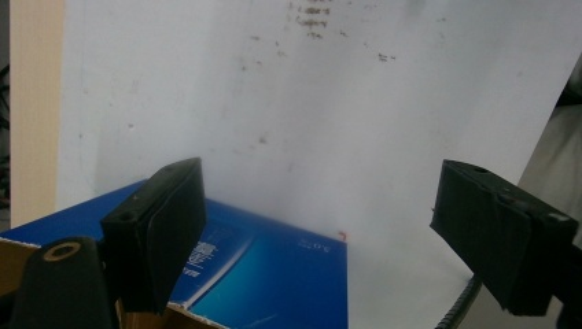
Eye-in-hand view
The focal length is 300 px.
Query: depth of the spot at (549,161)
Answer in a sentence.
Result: From the viewpoint of this photo, the spot at (549,161) is 39.5 centimetres away.
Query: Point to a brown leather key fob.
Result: The camera can't see the brown leather key fob from here.
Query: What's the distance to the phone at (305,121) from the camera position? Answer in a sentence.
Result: I don't see a phone.
